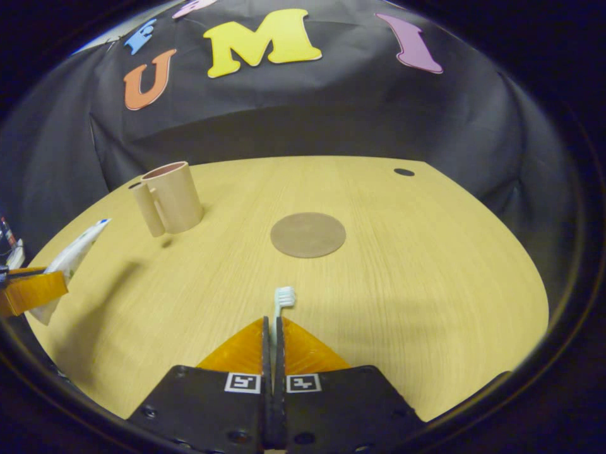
Input: So how far away from us is pixel (350, 327) in this picture, in mm? Tell me briefly.
Output: Looks like 143 millimetres.
Input: Roughly how far is the cup at (172, 198) from the pale toothbrush at (282, 299) in the actual scene, in mm? Tell me briefly.
Output: Looks like 207 millimetres.
Input: Assess if the cup at (172, 198) is at a larger distance from the camera than the pale toothbrush at (282, 299). (yes/no)
Output: yes
